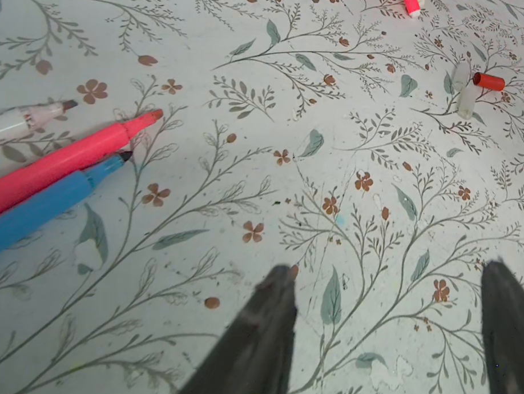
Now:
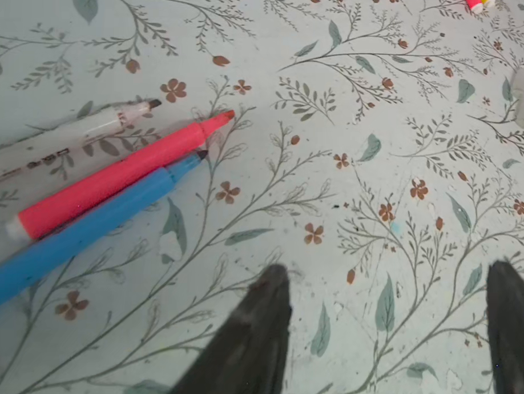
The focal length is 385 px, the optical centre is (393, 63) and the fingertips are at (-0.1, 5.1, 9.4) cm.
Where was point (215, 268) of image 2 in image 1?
[142, 275]
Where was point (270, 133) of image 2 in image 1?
[204, 132]
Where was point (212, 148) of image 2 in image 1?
[138, 149]
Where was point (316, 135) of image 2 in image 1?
[254, 132]
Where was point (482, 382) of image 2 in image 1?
[432, 366]
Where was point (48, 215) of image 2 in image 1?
out of view
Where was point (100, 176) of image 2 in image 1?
[1, 184]
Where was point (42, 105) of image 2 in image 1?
out of view
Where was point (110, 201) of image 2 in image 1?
[14, 210]
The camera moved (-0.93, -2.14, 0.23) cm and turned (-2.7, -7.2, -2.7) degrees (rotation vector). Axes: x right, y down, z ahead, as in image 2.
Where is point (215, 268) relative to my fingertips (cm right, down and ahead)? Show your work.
In image 1: (142, 275)
Lens distortion: small
Corrected for the turn = (142, 275) rotated by (2.7, 7.2, 2.7) degrees = (203, 229)
Disparity in y = 229 - 268 = -39 px
Pixels from centre = 229 - 63 = 166 px
Depth = (focal length * move down - pixels from centre * move ahead) / disparity = (385 * (-2.14) - 166 * 0.23) / (-39) = (-823.9 - 38.18) / (-39) = -862.08 / (-39) = 22.1 cm
Right of the camera ~ -10.1 cm
Down from the camera ~ 11.0 cm
From the fingertips = (right, down, depth) - fingertips = (-10.1, 11.0, 22.1) - (-0.1, 5.1, 9.4) = (-10.0, 5.9, 12.7) cm
Between the fingers? no
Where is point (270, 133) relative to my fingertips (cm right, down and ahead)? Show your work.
In image 1: (204, 132)
Lens distortion: small
Corrected for the turn = (204, 132) rotated by (2.7, 7.2, 2.7) degrees = (259, 103)
Disparity in y = 103 - 133 = -30 px
Pixels from centre = 103 - 63 = 40 px
Depth = (focal length * move down - pixels from centre * move ahead) / disparity = (385 * (-2.14) - 40 * 0.23) / (-30) = (-823.9 - 9.2) / (-30) = -833.1 / (-30) = 27.8 cm
Right of the camera ~ -8.8 cm
Down from the camera ~ 4.7 cm
From the fingertips = (right, down, depth) - fingertips = (-8.8, 4.7, 27.8) - (-0.1, 5.1, 9.4) = (-8.7, -0.4, 18.4) cm
Between the fingers? no
